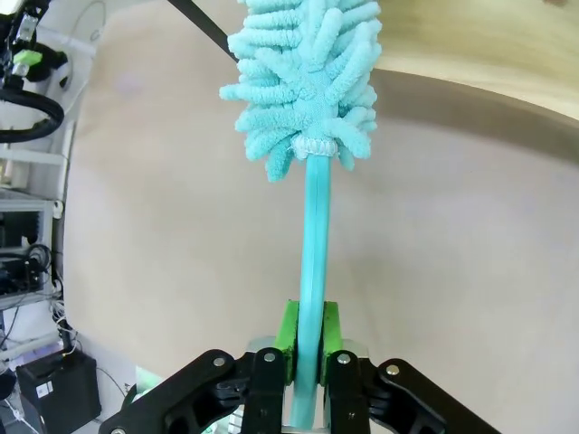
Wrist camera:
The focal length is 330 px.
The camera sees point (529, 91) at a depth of 161 millimetres.
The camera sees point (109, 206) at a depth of 457 millimetres.
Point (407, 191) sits 341 millimetres from the camera.
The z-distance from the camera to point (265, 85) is 139 millimetres.
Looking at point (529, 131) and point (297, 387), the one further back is point (529, 131).
